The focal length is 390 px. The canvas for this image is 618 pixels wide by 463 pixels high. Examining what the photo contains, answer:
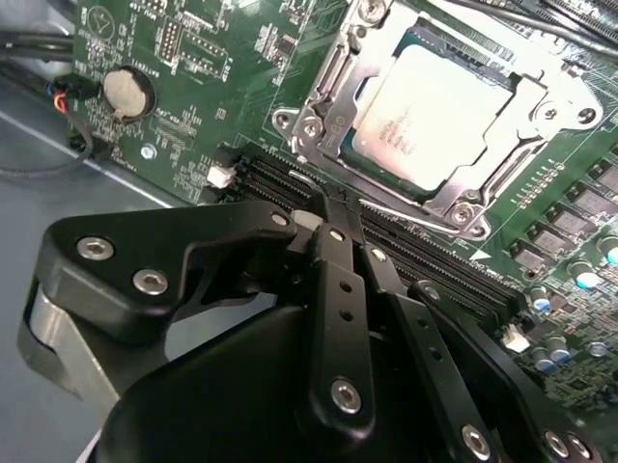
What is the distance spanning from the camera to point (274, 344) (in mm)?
75

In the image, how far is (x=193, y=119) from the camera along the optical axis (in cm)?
16.8

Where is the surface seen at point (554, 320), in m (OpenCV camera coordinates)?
(0.114, 0.042, 0.175)

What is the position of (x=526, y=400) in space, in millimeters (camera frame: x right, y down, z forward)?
(50, 39, 86)

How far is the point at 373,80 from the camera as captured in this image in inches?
5.31

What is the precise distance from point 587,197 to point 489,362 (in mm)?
82

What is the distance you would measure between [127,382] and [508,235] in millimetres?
151

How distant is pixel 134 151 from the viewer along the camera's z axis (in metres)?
0.18

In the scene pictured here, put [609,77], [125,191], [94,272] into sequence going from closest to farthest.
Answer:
1. [94,272]
2. [609,77]
3. [125,191]

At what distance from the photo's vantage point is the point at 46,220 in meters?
0.15

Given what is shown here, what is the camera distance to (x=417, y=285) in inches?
4.65

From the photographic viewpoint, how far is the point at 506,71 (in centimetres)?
12.6

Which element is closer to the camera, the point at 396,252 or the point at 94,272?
the point at 94,272

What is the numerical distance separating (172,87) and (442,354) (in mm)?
147

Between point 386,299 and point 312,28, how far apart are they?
100 mm

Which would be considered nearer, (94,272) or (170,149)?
(94,272)

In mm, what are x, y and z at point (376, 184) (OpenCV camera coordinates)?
(28, -18, 157)

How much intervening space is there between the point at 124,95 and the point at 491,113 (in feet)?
0.48

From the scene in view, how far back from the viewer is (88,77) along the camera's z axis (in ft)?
0.56

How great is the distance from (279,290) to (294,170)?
70mm

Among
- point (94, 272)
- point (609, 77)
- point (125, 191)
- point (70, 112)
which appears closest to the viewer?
point (94, 272)

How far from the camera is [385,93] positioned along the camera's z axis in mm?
135
